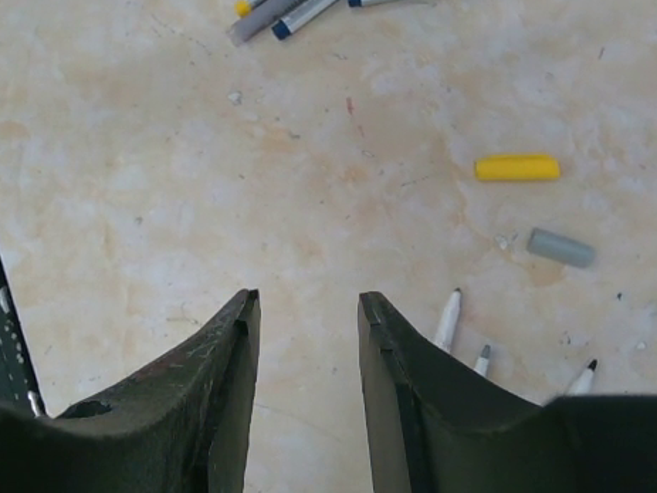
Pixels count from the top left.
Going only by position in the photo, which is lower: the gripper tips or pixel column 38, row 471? pixel column 38, row 471
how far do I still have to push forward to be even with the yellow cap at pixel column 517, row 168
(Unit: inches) 5.0 inches
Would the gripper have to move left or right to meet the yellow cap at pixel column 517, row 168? right
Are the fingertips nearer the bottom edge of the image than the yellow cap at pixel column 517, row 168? yes
